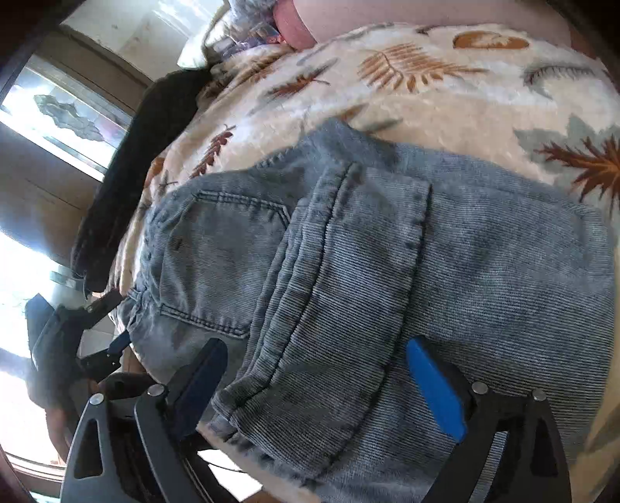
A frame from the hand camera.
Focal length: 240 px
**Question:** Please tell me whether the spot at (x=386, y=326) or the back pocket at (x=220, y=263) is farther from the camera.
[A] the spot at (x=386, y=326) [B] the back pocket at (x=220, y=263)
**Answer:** B

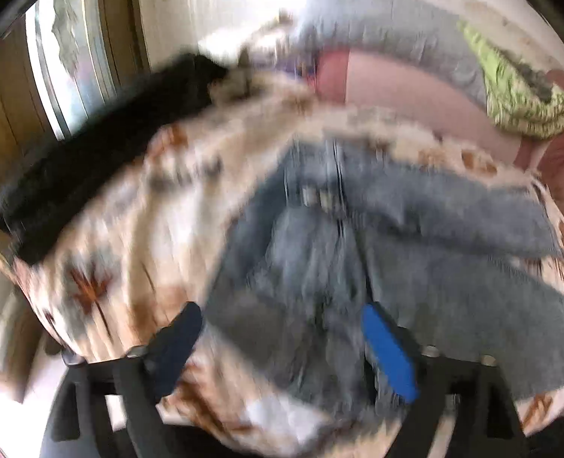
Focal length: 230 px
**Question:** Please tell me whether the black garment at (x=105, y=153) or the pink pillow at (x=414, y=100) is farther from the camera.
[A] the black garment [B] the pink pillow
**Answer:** B

